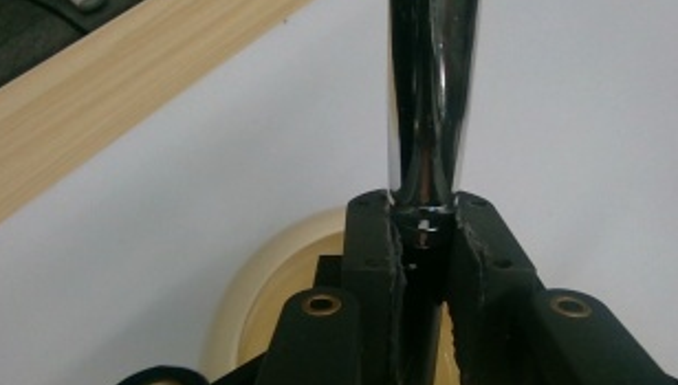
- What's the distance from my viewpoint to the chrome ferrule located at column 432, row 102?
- 8.3 centimeters from the camera.
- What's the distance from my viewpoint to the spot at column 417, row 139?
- 8.7 centimeters from the camera.
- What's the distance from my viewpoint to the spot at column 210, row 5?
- 34.7 centimeters from the camera.
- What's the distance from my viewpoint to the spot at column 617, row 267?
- 24.4 centimeters from the camera.
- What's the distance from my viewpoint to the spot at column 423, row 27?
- 7.8 centimeters from the camera.
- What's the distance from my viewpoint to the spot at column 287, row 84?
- 29.2 centimeters from the camera.
